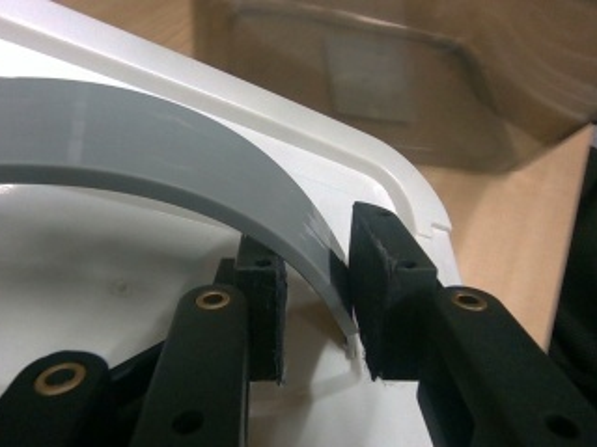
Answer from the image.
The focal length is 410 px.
Q1. Seen from the camera, which is farther off, the lid located at column 4, row 280 or the point at column 515, row 155?
A1. The point at column 515, row 155

Q2. Say whether the point at column 209, row 306 sits closer to the lens than the point at column 568, row 108 does. Return a boolean.
A2. True

Q3. is the point at column 387, row 298 more distant from the lens than the point at column 165, row 367
Return a boolean.
A3. True

Q4. Depth-wise, which is further back, the point at column 8, row 280 or the point at column 459, row 196?
A4. The point at column 459, row 196

Q5. Not the pixel distance, the real one: how far is the point at column 209, row 306 from the lid located at column 4, row 280 in cm?
A5. 5.6cm

Q6. Estimate the true distance between the point at column 568, row 108 and the point at column 8, row 280. [cm]
A6. 23.3cm

